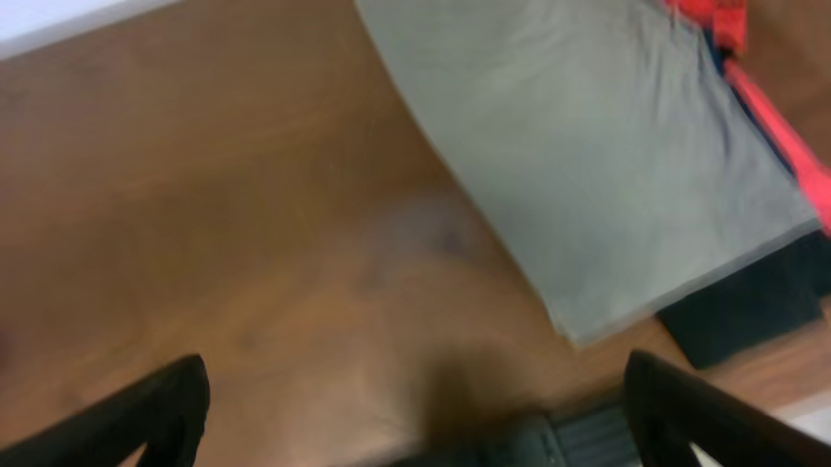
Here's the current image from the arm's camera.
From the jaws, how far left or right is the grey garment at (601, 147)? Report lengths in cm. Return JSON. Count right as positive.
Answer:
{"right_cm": 20.2}
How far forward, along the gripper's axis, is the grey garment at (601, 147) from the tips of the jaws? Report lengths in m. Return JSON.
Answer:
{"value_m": 0.380}
